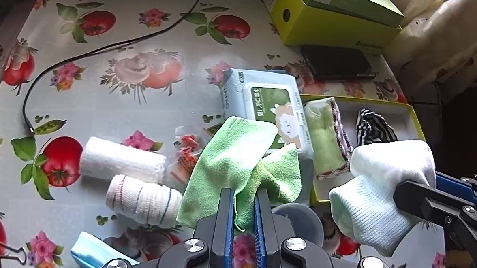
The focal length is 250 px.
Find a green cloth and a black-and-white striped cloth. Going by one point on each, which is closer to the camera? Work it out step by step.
Green cloth: pixel (232, 161), depth ~ 12.4 cm
Black-and-white striped cloth: pixel (374, 128), depth ~ 35.2 cm
Comparison: 12.4 < 35.2
Closer: green cloth
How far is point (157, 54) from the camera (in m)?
0.355
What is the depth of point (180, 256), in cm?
7.3
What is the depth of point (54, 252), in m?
0.205
